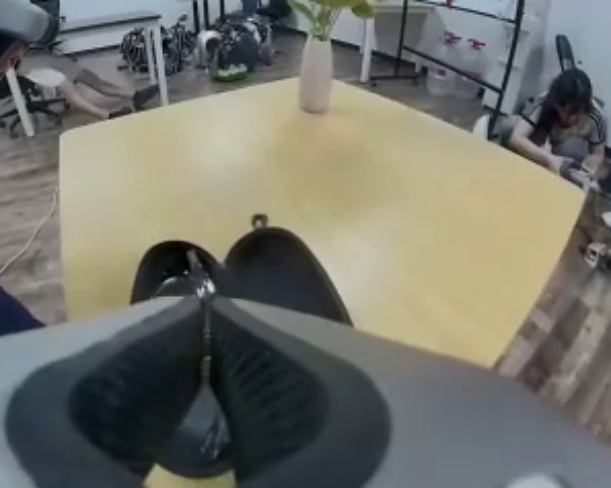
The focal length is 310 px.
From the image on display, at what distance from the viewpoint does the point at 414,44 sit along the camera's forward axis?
117.01 inches

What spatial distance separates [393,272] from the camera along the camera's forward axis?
0.30 m

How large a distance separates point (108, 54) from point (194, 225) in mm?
4647

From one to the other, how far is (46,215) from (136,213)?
1.41 meters

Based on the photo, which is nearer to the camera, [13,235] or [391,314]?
[391,314]

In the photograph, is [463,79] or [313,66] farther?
[463,79]

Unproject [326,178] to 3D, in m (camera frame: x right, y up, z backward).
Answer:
(0.028, 0.081, -0.397)

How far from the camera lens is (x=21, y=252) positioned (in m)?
1.04

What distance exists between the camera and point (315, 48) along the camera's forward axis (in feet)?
1.52

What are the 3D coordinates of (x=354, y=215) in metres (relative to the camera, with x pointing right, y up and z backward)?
(0.054, 0.030, -0.353)

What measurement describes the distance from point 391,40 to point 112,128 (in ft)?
12.09

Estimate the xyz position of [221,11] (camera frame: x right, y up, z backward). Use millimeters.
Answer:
(-1112, 3484, -3685)

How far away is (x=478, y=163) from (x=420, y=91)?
9.462 ft

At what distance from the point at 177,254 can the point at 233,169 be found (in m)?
0.18

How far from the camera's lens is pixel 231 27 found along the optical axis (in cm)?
268.2

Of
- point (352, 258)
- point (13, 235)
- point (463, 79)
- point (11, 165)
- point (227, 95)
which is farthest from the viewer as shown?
point (463, 79)

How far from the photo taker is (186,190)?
0.35m

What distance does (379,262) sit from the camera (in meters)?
0.31

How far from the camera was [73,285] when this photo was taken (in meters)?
0.24

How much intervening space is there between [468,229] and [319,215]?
16.5 centimetres

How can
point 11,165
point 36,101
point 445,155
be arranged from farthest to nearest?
point 36,101
point 11,165
point 445,155

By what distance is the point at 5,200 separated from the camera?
1.20m

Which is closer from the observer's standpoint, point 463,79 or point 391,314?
point 391,314
